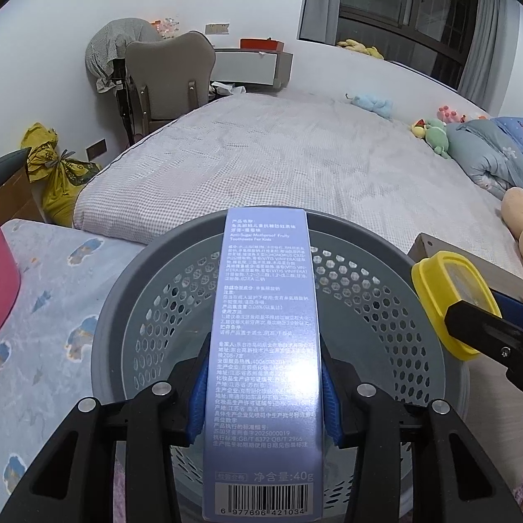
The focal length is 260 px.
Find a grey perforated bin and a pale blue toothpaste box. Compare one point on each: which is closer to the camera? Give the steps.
Grey perforated bin: at (155, 320), depth: about 19.4 cm
Pale blue toothpaste box: at (263, 410), depth: about 8.2 cm
Comparison: 8.2 < 19.4
Closer to the camera: pale blue toothpaste box
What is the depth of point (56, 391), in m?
0.26
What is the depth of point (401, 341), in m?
0.21
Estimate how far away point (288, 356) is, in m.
0.09
